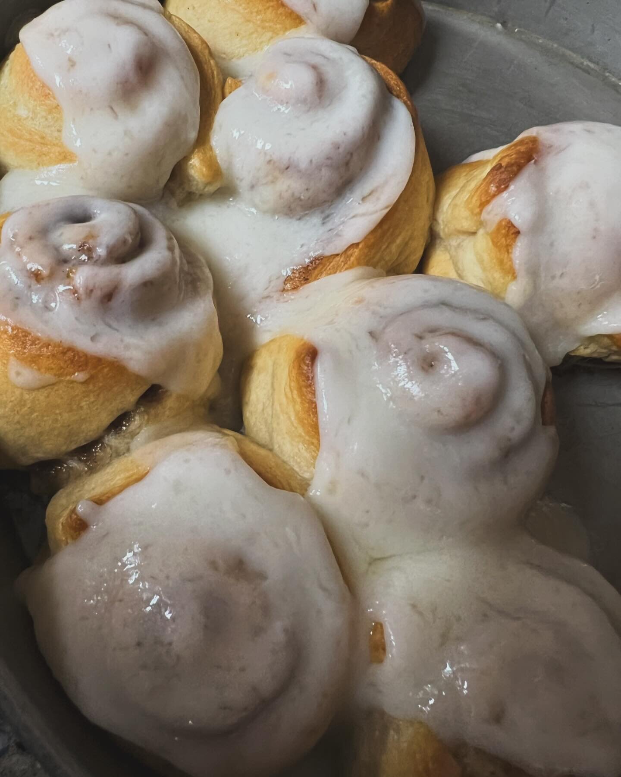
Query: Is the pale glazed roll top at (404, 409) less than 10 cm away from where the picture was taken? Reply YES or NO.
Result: NO
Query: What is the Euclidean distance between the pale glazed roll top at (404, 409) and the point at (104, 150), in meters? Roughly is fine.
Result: Best guess: 0.09 m.
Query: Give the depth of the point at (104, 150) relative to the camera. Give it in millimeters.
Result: Somewhere near 238 mm.
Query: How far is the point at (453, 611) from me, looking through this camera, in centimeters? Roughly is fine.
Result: 22 cm.
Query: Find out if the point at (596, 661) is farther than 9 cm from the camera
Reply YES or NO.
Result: YES
